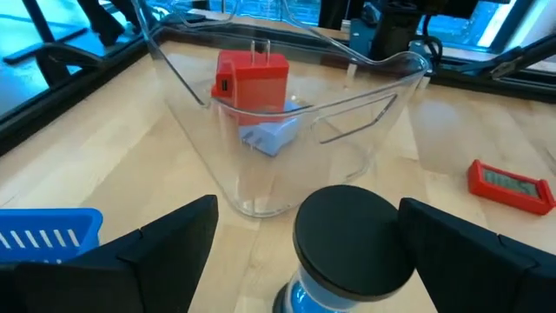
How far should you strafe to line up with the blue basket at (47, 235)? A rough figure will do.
14 centimeters left
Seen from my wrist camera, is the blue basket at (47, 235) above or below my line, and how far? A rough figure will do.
4 centimeters down
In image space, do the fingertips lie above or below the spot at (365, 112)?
below
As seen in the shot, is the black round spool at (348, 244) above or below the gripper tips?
below
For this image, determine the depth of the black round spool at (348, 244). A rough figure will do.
10 centimeters
